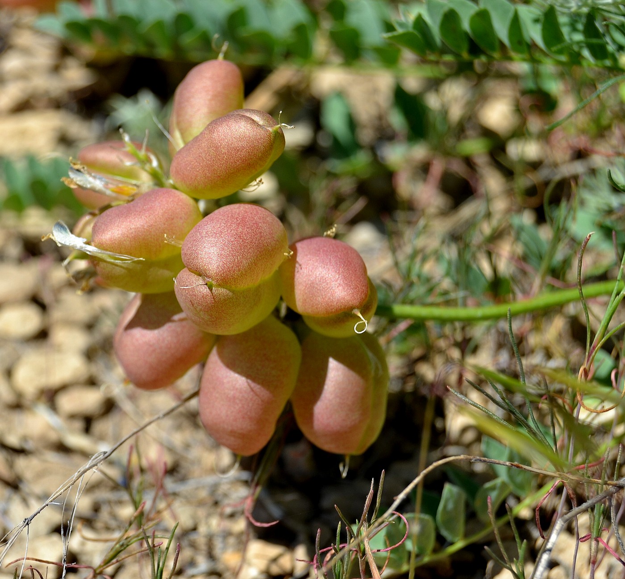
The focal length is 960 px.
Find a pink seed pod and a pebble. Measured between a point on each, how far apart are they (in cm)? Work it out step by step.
Pink seed pod: pixel (248, 385), depth ≈ 15.1 cm
Pebble: pixel (48, 371), depth ≈ 21.1 cm
Difference across the image ≈ 4.8 cm
Depth difference = 21.1 - 15.1 = 6.0 cm
Distance = sqrt(difference across the image^2 + depth difference^2) = sqrt(4.8^2 + 6.0^2) = 7.7 cm
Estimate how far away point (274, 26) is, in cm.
21.8
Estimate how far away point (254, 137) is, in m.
0.15
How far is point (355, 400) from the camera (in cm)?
15.3
